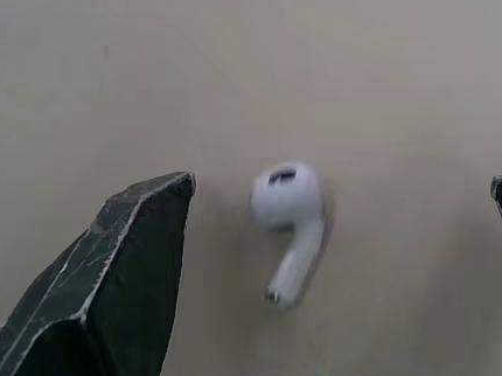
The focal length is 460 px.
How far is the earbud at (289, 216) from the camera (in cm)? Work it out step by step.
Physical size ~ 2.8 cm
Edges: (281, 166), (303, 289)
Size in pixels = sqrt((303 - 281)**2 + (289 - 166)**2) = 125 px
Depth = focal length * physical size / size in pixels = 460 * 2.8 / 125 = 10.3 cm
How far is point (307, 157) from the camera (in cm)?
10.7
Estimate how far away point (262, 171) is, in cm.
10.7
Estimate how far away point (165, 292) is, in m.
0.080
